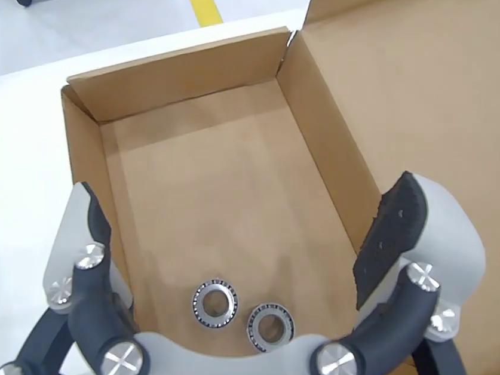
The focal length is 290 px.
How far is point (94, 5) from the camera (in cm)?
113.3
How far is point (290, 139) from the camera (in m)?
0.293
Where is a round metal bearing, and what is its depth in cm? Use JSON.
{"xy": [213, 314], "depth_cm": 22.7}
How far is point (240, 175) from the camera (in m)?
0.278
